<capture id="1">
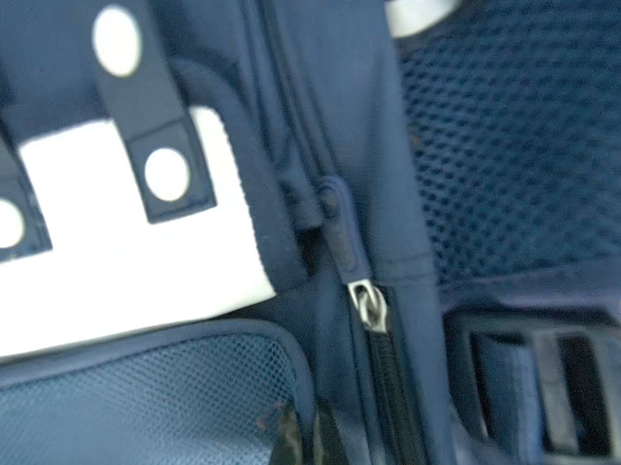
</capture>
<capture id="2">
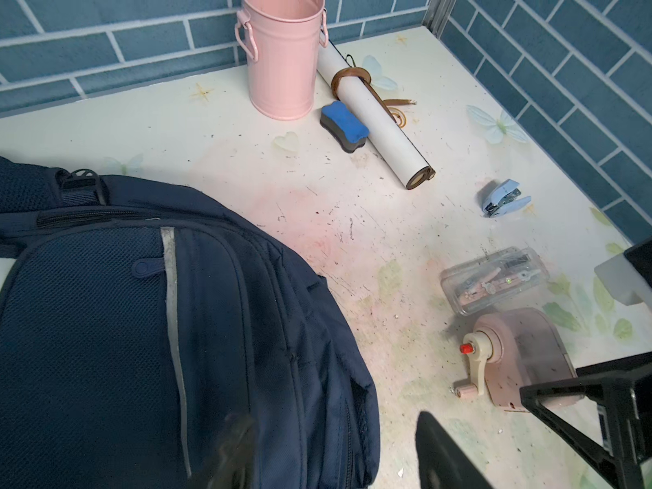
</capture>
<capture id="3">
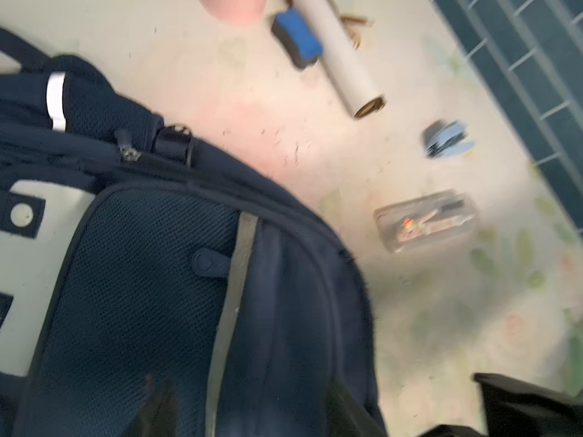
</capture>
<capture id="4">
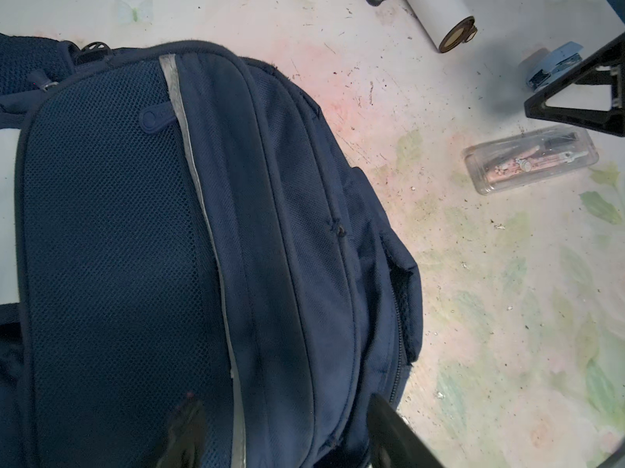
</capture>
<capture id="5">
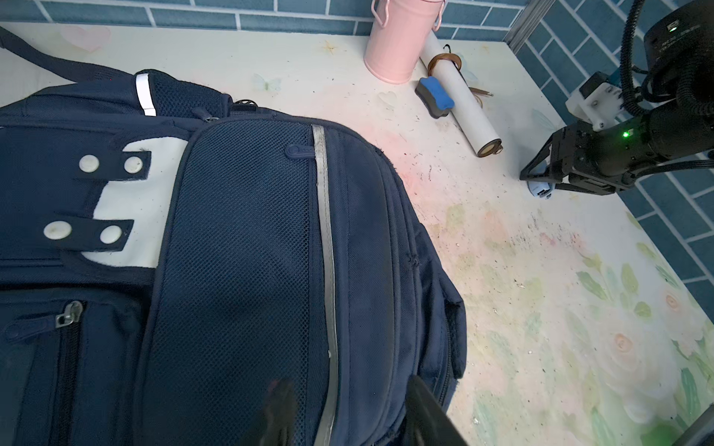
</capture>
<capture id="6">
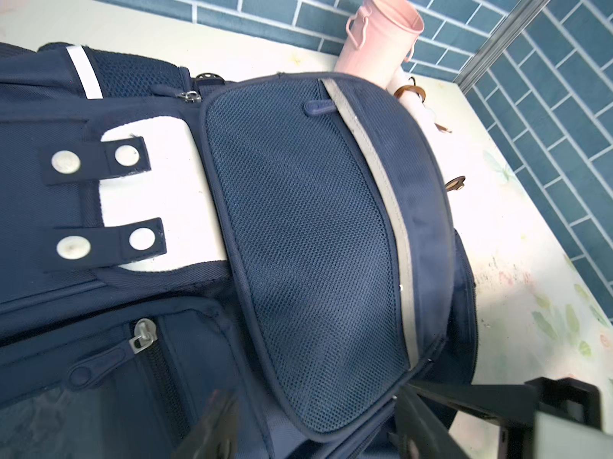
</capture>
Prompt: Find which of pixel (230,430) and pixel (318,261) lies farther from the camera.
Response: Pixel (318,261).

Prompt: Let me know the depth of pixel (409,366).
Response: Approx. 17.3 cm.

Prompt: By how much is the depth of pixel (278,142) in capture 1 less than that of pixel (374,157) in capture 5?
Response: 15.3 cm.

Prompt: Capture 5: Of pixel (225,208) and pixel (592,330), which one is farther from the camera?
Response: Pixel (592,330).

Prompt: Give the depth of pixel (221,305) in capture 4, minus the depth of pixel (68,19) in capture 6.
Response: -17.4 cm.

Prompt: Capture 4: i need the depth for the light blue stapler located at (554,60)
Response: Approx. 34.9 cm.

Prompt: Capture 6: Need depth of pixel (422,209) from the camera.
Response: Approx. 19.0 cm.

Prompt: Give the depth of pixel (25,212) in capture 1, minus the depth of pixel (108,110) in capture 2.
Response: -29.2 cm.

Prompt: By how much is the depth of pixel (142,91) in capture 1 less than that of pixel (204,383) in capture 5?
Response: 8.3 cm.

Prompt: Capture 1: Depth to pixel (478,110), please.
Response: Approx. 6.3 cm.

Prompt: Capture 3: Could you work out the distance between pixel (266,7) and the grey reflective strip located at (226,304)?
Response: Approx. 39.3 cm.

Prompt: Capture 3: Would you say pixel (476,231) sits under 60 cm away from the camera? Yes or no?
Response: Yes.

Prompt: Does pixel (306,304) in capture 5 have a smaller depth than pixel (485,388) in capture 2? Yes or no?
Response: Yes.

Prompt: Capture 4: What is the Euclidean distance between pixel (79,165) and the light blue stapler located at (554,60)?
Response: Approx. 48.1 cm.

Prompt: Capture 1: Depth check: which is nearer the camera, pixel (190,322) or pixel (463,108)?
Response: Pixel (463,108).

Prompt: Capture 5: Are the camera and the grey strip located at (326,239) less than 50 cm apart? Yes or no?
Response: Yes.

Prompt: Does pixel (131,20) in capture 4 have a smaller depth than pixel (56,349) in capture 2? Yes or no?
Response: No.

